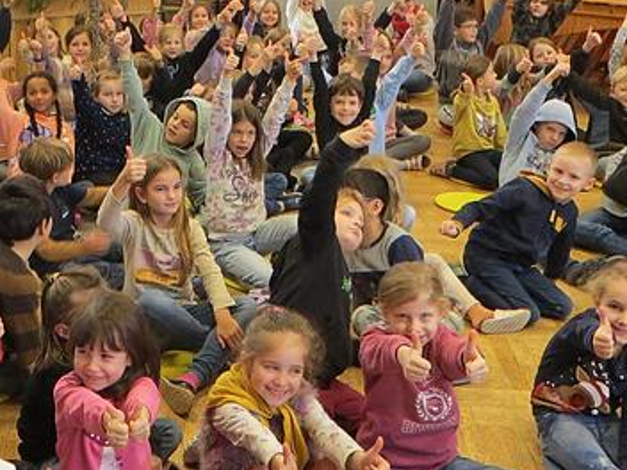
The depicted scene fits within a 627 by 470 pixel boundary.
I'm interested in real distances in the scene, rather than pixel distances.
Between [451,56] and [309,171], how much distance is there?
194 cm

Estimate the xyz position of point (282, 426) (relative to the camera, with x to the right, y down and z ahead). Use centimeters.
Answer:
(-7, 44, 229)

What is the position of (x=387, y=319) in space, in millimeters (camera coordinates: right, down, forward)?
(184, 216, 2569)

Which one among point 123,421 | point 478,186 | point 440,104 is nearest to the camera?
point 123,421

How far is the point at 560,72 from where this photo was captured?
14.2ft

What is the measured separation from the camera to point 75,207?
4345mm

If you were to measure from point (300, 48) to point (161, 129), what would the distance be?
1.05 m

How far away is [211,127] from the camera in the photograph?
3.80 m

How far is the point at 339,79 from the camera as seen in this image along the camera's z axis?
4309mm

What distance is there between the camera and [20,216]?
272cm

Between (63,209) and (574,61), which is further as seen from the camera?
(574,61)

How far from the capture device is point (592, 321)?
109 inches

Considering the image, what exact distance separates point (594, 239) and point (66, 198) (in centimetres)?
236

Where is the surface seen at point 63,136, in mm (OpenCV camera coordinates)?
(-1279, -506, 4897)

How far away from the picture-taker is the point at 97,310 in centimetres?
211

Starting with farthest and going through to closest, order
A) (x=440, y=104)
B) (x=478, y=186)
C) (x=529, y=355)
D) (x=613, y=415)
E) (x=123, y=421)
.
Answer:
(x=440, y=104) > (x=478, y=186) > (x=529, y=355) > (x=613, y=415) > (x=123, y=421)

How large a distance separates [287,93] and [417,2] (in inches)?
148

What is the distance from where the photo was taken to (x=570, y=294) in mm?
4174

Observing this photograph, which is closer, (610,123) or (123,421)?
(123,421)

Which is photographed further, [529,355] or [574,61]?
[574,61]

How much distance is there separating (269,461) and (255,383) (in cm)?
21

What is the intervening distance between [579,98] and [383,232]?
7.97 ft

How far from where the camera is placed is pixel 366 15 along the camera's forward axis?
6168 millimetres
